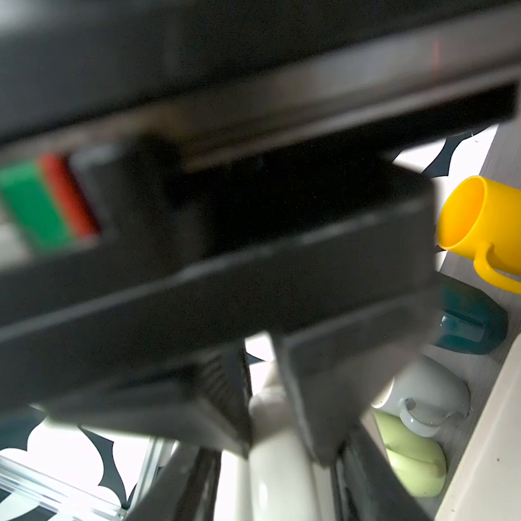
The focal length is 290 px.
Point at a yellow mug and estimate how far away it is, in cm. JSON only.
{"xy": [510, 230], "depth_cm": 28.5}
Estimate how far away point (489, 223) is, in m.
0.286
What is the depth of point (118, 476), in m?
0.661
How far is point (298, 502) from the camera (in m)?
0.068
